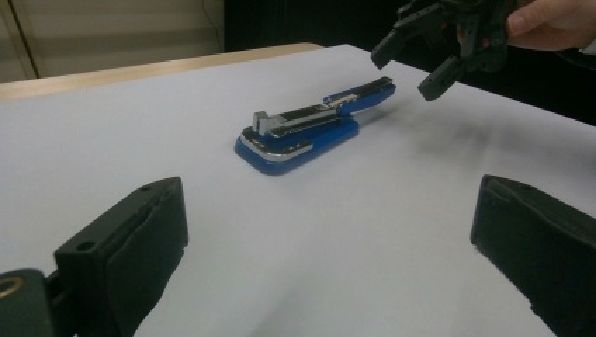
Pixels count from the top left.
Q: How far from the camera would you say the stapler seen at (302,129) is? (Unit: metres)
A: 0.273 m
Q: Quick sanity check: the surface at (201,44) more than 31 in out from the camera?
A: yep
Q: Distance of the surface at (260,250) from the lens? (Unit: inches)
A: 7.4 in
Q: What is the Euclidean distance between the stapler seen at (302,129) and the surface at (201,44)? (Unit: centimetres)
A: 166.8 cm
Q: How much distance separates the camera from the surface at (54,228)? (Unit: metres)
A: 0.179 m
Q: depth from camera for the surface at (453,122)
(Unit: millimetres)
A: 398 mm
